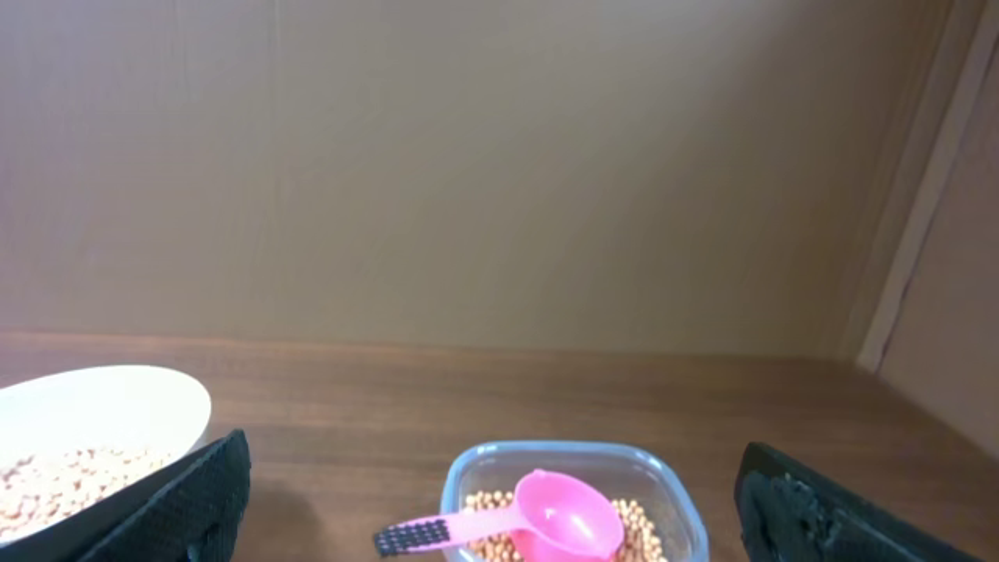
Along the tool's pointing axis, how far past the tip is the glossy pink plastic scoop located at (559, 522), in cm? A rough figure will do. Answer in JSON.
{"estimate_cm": 18}
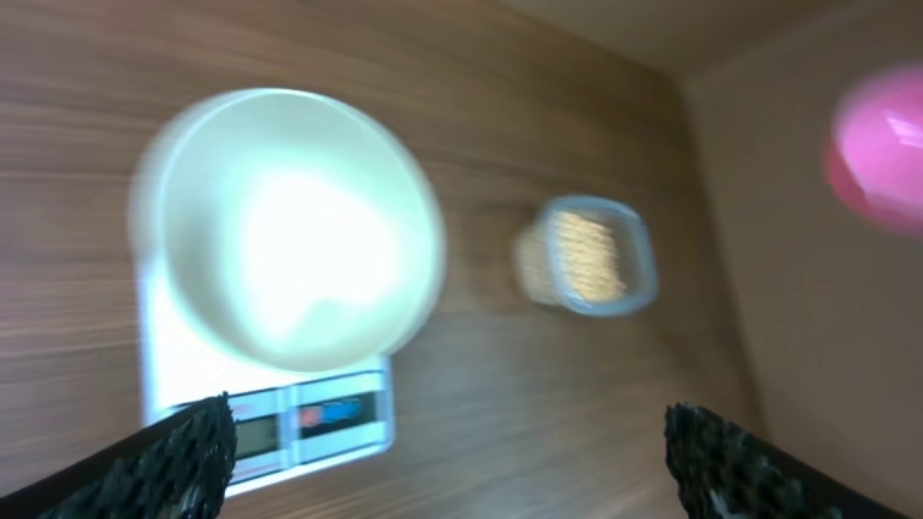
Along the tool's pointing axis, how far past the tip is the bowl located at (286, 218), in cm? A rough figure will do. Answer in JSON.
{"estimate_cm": 23}
